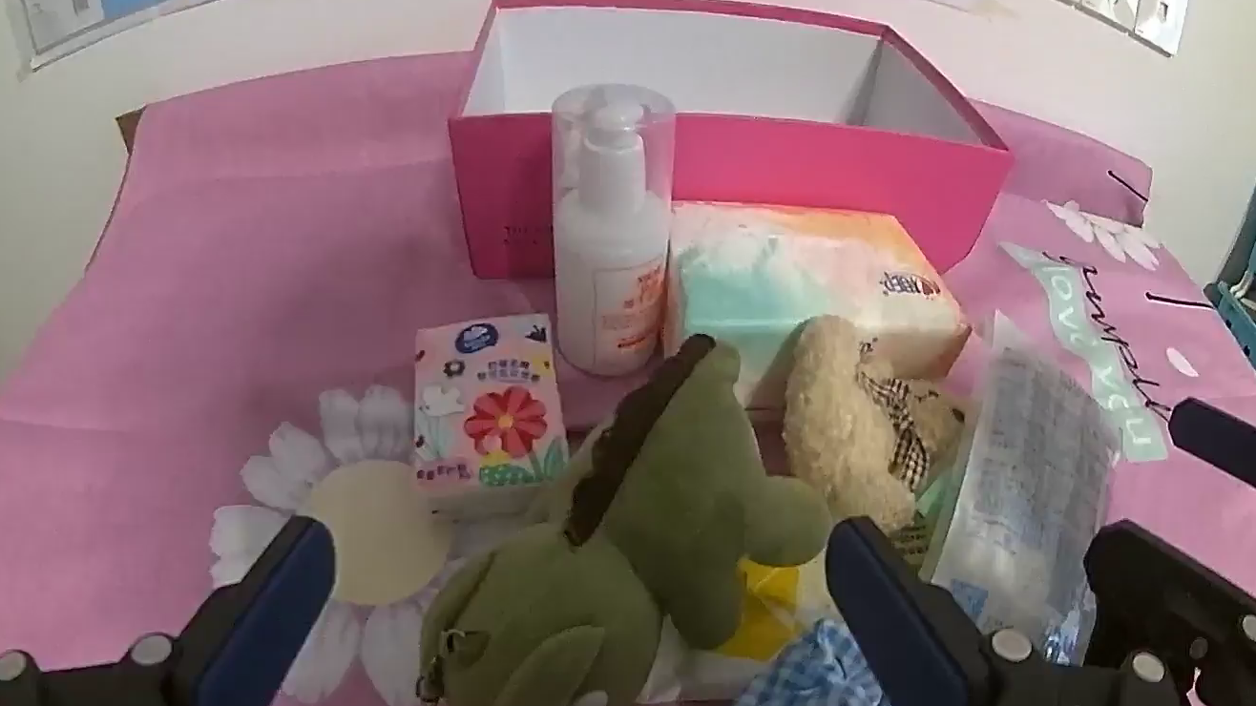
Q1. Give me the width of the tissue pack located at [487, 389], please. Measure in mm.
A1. Approximately 52 mm.

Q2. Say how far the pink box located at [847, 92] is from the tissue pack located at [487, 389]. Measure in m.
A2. I'd say 0.358 m.

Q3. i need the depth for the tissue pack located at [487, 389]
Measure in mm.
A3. It's roughly 207 mm from the lens.

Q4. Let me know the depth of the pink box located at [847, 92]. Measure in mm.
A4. 375 mm.

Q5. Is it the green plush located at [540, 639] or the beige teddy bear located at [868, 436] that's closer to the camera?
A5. The closer one is the green plush.

